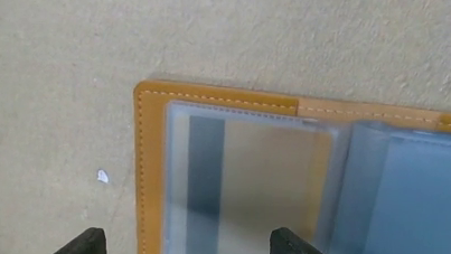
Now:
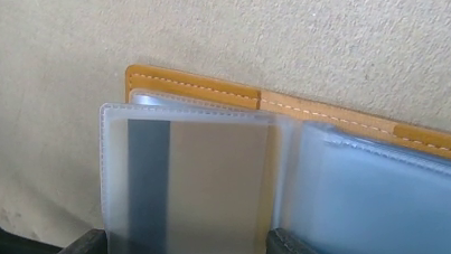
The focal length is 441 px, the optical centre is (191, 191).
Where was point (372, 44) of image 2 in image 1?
out of view
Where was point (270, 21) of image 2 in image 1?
out of view
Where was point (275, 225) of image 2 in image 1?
moved
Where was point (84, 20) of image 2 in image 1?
out of view
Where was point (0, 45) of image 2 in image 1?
out of view
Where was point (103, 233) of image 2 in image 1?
on the gripper
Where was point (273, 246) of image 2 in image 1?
on the gripper
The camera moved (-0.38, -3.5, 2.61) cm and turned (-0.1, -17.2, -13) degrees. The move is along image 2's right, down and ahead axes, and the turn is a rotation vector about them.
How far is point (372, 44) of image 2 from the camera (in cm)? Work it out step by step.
Same point in image 1: out of view, so can't triangulate
Depth by eye ≈ 11.5 cm
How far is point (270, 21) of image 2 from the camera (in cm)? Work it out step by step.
Same point in image 1: out of view, so can't triangulate
Depth by eye ≈ 13.2 cm
